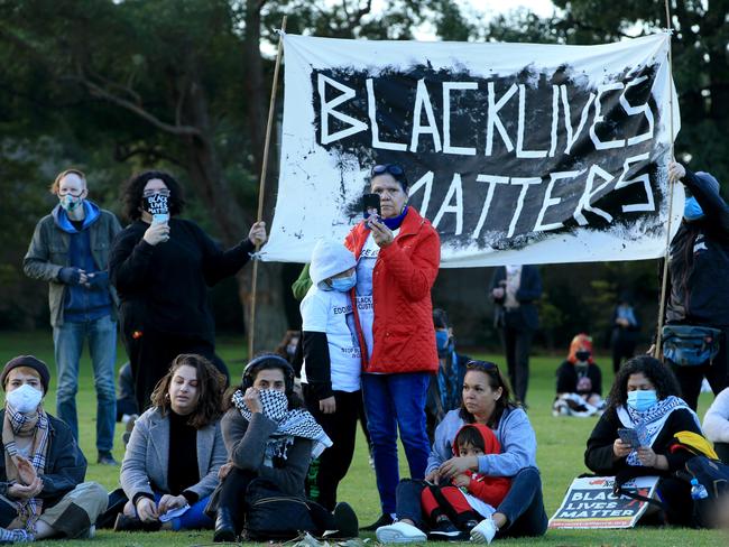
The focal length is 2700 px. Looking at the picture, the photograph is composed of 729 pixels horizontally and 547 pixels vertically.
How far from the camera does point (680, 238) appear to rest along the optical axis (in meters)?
18.1

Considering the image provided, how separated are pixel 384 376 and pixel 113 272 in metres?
2.42

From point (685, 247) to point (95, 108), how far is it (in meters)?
34.0

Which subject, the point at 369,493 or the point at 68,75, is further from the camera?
the point at 68,75

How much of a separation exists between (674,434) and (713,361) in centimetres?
228

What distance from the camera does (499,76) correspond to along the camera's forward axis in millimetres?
18172

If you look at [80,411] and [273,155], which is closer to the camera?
[80,411]

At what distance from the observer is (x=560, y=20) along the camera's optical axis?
166ft

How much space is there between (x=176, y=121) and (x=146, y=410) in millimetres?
36236

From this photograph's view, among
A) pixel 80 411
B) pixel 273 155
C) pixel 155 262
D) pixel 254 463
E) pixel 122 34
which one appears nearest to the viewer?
pixel 254 463

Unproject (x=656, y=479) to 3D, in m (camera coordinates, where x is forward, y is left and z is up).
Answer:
(15.38, -1.67, -1.17)

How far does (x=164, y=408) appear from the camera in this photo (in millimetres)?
15178

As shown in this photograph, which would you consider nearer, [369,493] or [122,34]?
[369,493]

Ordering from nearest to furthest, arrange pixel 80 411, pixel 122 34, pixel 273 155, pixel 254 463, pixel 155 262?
pixel 254 463
pixel 155 262
pixel 80 411
pixel 122 34
pixel 273 155

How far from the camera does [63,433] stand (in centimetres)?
1427

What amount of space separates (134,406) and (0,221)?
3447cm

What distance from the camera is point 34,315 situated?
79137 mm

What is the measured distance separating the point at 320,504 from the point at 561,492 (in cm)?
451

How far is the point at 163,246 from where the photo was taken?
1668 centimetres

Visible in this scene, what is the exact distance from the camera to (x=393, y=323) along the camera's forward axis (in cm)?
1486

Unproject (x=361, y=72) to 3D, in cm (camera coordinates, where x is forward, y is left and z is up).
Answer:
(1789, 2, 134)

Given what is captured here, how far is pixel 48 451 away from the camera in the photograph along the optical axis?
1413 centimetres

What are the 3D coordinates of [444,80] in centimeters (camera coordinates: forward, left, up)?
(1811, -54, 130)
